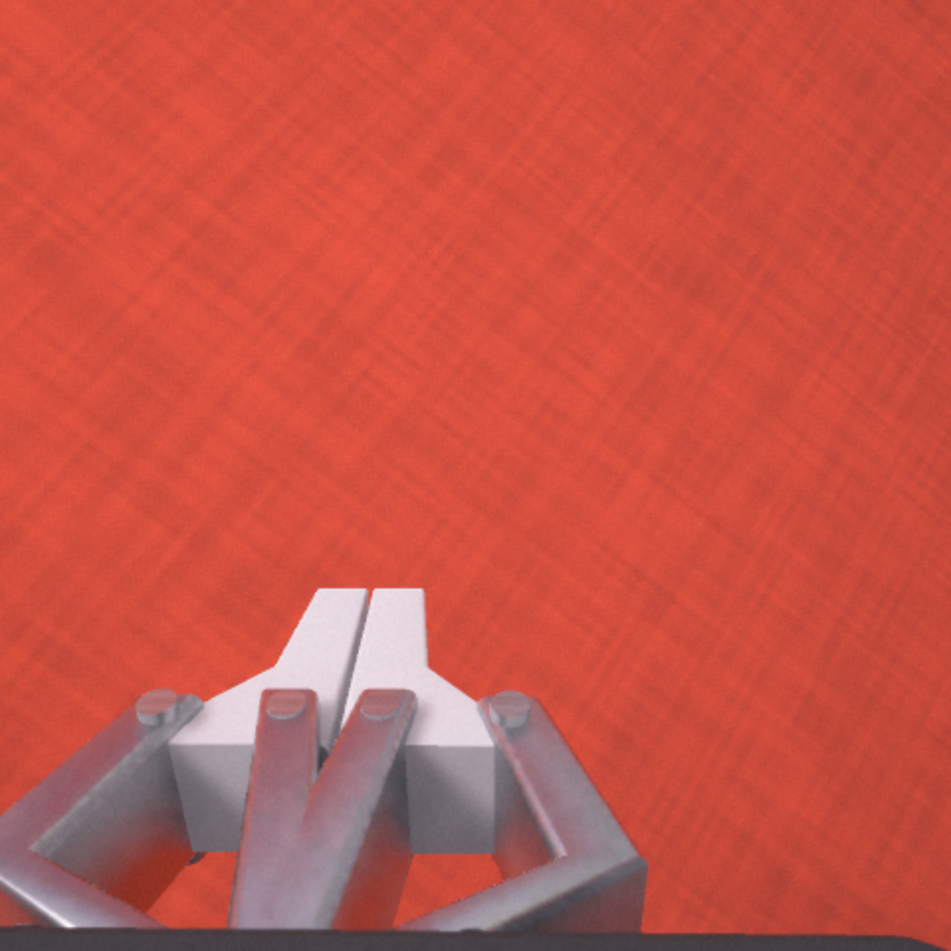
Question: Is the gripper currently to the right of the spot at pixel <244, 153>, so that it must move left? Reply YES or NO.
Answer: YES.

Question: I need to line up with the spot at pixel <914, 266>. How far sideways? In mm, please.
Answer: Right by 179 mm.

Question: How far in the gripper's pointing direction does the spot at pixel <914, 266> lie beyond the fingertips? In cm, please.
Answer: Around 21.4 cm.

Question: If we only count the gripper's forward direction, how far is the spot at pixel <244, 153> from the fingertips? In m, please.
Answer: Around 0.175 m.

